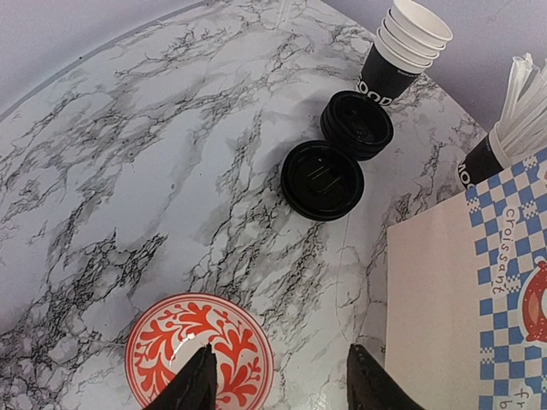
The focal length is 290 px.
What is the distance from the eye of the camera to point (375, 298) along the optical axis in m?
0.298

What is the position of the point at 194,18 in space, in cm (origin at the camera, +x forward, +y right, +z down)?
(41.7, -14.9, -34.0)

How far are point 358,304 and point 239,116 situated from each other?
0.868 feet

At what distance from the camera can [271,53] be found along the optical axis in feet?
1.349

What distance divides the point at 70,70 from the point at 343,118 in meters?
0.413

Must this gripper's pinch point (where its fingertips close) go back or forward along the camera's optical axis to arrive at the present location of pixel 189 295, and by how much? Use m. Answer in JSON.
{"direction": "forward", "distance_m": 0.113}

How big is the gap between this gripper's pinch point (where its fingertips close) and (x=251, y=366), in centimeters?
15.0

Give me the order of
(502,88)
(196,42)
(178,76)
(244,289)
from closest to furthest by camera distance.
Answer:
1. (244,289)
2. (178,76)
3. (196,42)
4. (502,88)

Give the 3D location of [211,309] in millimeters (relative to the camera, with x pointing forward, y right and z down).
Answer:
(225, -56, 82)

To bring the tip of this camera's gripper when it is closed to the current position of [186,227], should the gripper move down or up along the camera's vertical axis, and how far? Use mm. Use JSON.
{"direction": "up", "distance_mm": 36}

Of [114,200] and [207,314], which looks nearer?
[207,314]

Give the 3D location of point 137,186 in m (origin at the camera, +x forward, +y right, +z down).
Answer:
(0.289, -0.155, -0.026)

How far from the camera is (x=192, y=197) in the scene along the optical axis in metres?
0.298

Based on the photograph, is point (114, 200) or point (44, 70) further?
point (44, 70)

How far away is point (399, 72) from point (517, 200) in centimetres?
24.1

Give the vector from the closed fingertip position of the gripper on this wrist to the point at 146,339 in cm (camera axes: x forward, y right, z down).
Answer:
(10.8, -10.8, 5.1)

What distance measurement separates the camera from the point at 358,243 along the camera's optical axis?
0.318 metres

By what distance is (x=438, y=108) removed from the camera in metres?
0.457

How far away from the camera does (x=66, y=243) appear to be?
0.248 meters

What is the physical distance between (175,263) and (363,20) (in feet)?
2.160

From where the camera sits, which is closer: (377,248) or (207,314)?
(207,314)

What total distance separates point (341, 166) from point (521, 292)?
227mm

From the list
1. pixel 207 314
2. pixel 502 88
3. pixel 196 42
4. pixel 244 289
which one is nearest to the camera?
pixel 207 314

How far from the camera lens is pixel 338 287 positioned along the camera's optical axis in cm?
29.4

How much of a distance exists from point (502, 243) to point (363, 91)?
0.304 meters

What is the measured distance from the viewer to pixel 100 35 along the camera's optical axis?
0.355 meters

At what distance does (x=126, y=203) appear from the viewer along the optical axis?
279mm
